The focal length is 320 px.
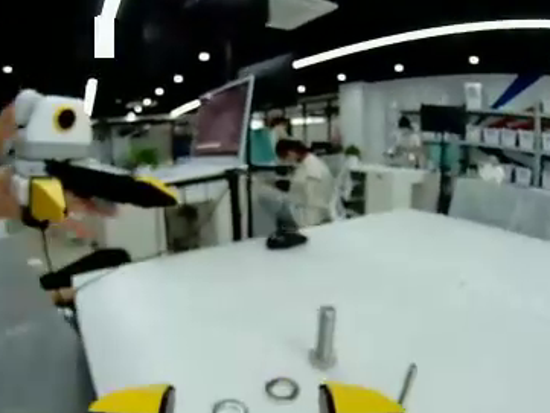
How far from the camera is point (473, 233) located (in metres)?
0.90

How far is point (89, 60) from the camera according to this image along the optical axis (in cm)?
372.5

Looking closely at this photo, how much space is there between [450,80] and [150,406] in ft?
19.07

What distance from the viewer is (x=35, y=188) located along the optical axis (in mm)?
179

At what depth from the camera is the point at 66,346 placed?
0.30m

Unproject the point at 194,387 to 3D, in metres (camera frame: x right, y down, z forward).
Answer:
(-0.079, 0.184, 0.284)

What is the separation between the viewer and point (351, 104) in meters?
5.38

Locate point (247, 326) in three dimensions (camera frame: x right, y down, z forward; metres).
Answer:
(-0.035, 0.160, 0.409)

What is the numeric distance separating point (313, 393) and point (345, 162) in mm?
3612

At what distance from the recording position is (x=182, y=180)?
34.46 inches

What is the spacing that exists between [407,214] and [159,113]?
444.2 cm

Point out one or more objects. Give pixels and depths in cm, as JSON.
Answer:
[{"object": "large bolt", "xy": [322, 337], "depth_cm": 31.6}]

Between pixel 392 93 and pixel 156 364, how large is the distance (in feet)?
19.04

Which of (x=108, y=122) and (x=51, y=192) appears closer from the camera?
(x=51, y=192)

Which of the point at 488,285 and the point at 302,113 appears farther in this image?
the point at 302,113

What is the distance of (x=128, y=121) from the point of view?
4.53 meters

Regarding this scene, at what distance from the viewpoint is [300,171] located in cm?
267.0

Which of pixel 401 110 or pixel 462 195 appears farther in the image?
pixel 401 110
